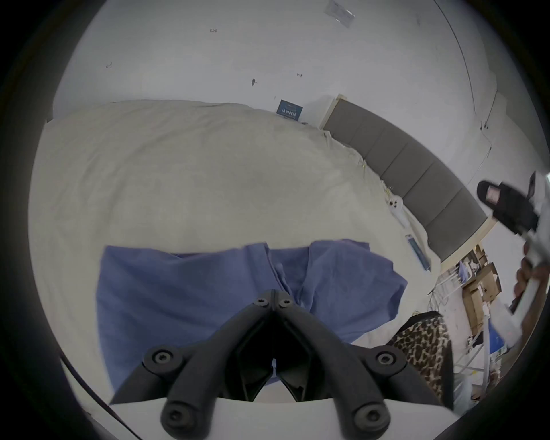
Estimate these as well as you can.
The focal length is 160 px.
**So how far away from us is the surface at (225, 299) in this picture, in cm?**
16.4

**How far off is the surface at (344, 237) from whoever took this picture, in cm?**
32.3

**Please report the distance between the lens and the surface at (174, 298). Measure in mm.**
143

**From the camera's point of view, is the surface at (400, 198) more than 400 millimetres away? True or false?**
True.

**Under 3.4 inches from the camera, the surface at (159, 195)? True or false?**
False.

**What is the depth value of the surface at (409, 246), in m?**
0.431

